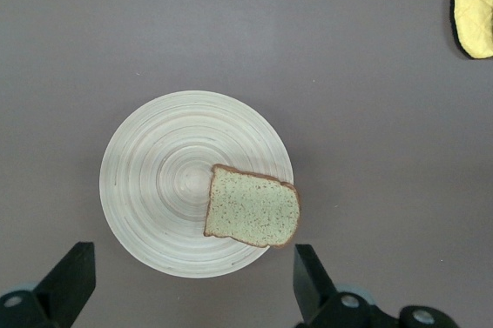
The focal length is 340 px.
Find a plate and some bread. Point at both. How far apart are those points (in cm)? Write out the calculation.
Plate: pixel (163, 151), depth ≈ 54.1 cm
Bread: pixel (253, 208), depth ≈ 51.9 cm
Offset across the image ≈ 16.6 cm
Depth offset = 54.1 − 51.9 = 2.2 cm
Distance = √(offset across the image² + depth offset²) = √(16.6² + 2.2²) = 16.7 cm
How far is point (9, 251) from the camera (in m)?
0.569
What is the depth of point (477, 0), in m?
0.515
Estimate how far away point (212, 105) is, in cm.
51.5
